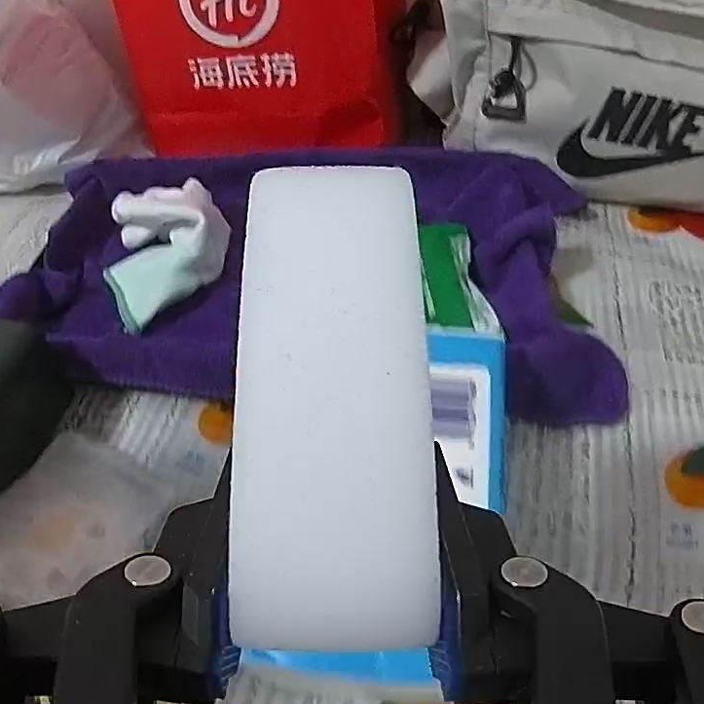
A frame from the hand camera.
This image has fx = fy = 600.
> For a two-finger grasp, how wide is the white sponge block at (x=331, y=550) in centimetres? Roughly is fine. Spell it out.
Three centimetres.
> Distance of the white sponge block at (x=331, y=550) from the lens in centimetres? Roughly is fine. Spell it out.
Eight centimetres.
